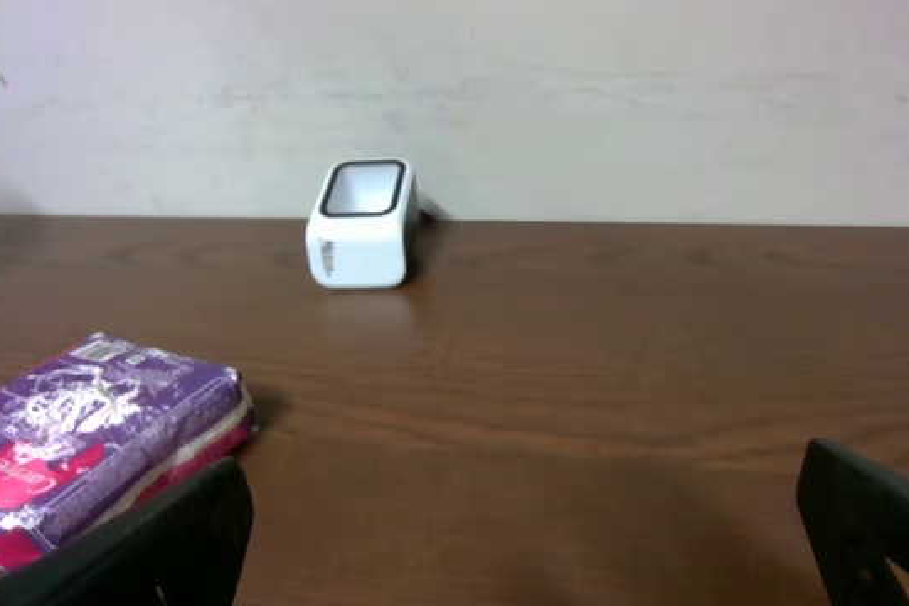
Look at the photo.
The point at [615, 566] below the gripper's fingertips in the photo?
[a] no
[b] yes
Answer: [b] yes
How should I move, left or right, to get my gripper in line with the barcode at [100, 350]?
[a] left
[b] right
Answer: [a] left
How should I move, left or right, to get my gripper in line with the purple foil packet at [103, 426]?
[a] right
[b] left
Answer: [b] left
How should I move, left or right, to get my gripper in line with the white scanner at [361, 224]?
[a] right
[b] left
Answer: [b] left
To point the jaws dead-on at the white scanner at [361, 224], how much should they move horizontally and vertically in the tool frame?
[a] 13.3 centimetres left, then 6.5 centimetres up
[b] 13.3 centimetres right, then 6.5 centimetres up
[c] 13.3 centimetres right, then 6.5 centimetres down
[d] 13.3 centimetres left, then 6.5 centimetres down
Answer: [d] 13.3 centimetres left, then 6.5 centimetres down
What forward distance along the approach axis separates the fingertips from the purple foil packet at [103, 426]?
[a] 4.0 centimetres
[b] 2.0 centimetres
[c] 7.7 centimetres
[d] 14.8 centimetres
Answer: [d] 14.8 centimetres
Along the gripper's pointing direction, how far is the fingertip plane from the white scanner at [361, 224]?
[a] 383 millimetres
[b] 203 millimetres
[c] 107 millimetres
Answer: [a] 383 millimetres
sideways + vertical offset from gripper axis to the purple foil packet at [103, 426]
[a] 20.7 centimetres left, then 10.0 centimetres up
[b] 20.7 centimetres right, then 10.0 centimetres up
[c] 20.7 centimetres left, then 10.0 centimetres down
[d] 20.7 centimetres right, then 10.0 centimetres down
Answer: [c] 20.7 centimetres left, then 10.0 centimetres down
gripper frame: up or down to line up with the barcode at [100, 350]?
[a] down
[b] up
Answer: [a] down
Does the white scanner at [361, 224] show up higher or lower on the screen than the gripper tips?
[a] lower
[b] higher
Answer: [b] higher
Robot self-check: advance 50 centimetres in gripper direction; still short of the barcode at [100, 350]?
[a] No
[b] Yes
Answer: [a] No
